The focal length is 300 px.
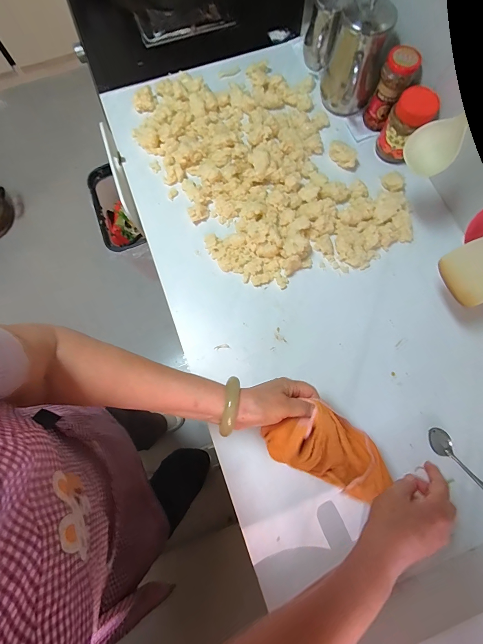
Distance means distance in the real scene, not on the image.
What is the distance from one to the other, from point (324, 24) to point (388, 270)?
532mm

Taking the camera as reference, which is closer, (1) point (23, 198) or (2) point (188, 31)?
(2) point (188, 31)

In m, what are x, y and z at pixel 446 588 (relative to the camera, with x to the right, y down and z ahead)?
(0.288, 0.374, 0.414)

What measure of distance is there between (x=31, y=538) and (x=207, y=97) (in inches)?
31.14

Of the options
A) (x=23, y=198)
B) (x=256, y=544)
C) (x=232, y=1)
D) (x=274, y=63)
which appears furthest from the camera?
(x=23, y=198)

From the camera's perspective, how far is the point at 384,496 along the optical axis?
33.3 cm

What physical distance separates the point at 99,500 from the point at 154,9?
1.046m

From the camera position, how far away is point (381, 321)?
1.835 feet

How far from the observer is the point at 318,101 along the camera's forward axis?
2.326ft

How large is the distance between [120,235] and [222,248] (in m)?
0.360

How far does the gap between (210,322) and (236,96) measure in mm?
525

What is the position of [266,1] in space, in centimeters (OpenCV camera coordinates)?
(9.1, -116.6, 111.4)

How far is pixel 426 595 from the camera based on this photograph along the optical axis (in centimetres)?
41.5

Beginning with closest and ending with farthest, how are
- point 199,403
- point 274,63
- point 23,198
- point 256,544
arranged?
point 199,403 < point 256,544 < point 274,63 < point 23,198

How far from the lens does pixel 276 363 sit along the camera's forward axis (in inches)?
21.25

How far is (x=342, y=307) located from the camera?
56.6cm

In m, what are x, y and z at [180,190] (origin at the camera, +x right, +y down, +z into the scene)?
(-0.129, -0.277, 0.641)

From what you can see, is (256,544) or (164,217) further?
(164,217)

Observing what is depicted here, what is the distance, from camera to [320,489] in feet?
1.585

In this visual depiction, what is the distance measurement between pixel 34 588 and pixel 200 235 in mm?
548

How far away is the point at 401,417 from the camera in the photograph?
0.507m

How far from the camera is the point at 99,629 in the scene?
37.4 cm

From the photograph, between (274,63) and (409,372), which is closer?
(409,372)
